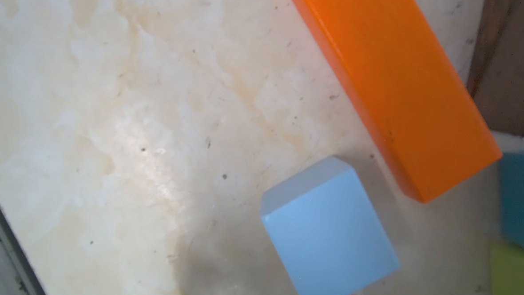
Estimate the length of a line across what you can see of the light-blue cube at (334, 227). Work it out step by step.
Actual span ≈ 3.0 cm
Edges: (279, 256), (374, 208)
Span in pixels = √((374 − 279)² + (256 − 208)²) = 106 px
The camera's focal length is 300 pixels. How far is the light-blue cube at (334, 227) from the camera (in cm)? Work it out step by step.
Depth = focal length × actual span / span in pixels = 300 × 3.0 / 106 = 8.5 cm
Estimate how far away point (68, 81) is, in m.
0.114
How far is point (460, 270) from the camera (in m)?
0.109
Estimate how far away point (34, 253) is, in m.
0.118
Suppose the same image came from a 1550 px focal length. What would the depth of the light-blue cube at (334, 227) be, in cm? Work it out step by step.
Depth = focal length × actual span / span in pixels = 1550 × 3.0 / 106 = 43.9 cm
